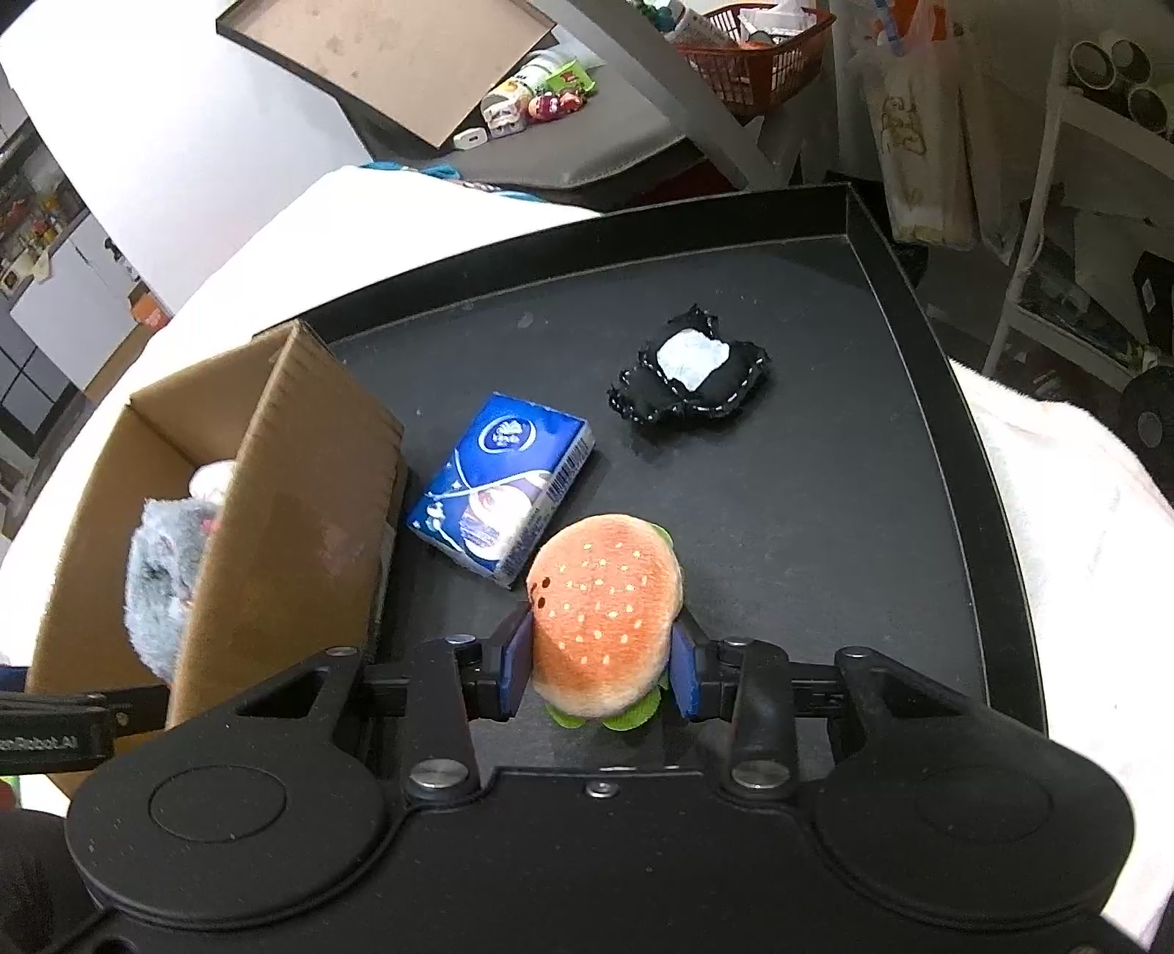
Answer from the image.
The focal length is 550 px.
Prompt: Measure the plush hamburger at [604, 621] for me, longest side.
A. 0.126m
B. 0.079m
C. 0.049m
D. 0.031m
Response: C.

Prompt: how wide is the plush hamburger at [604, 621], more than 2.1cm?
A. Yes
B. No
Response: A.

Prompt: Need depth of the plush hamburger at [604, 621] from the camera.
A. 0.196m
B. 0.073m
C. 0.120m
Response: C.

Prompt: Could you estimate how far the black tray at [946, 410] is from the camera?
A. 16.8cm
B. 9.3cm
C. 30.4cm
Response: A.

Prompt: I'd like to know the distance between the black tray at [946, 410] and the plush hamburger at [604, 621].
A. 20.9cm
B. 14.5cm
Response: B.

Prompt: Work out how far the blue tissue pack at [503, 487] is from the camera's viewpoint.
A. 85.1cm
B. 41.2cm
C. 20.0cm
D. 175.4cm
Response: C.

